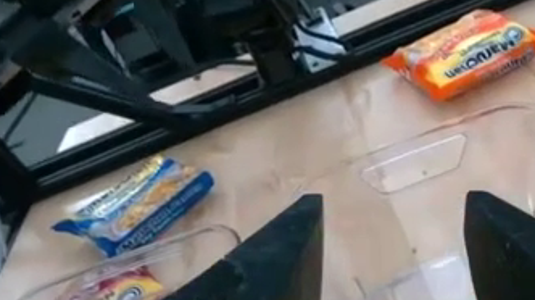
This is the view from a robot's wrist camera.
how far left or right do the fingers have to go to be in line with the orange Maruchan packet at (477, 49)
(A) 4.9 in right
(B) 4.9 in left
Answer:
(A) 4.9 in right
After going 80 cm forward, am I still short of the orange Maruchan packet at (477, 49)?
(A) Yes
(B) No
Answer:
(B) No
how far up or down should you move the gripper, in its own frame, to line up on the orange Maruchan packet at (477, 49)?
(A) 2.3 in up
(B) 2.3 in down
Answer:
(B) 2.3 in down
